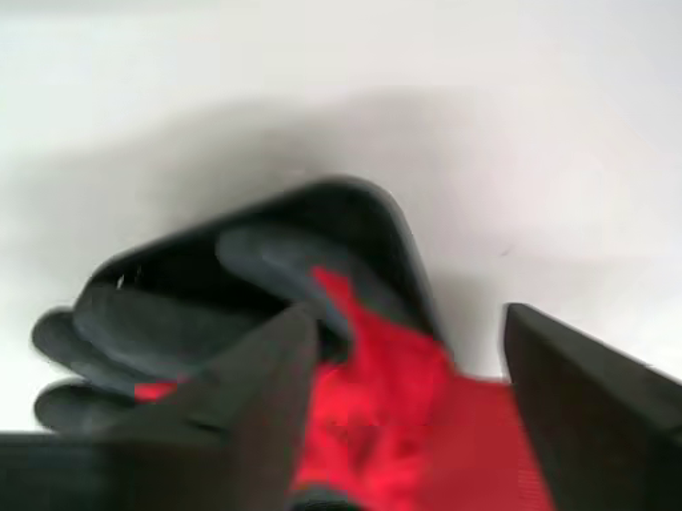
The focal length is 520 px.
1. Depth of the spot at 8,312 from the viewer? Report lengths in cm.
around 27.0 centimetres
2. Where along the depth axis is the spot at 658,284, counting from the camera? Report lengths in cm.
around 28.9 centimetres
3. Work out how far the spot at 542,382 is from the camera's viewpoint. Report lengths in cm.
around 8.5 centimetres
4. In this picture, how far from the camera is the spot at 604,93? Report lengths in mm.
around 266 millimetres
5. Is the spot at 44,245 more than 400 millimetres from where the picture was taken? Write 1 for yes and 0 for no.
0
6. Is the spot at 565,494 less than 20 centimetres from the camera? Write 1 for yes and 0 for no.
1
